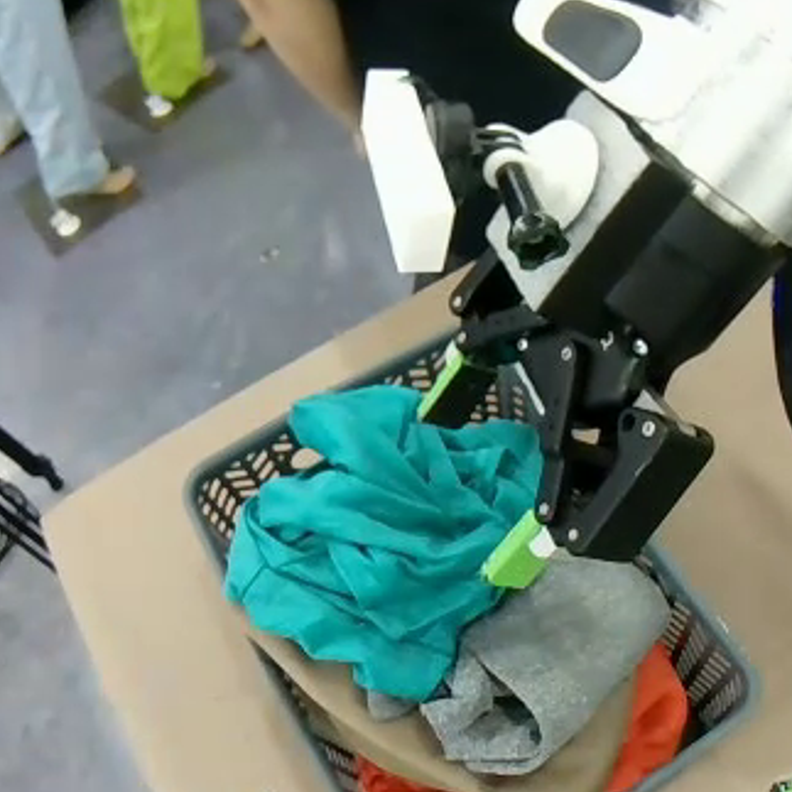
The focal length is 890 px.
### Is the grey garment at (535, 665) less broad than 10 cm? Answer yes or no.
yes

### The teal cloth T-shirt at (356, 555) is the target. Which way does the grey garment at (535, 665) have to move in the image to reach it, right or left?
left

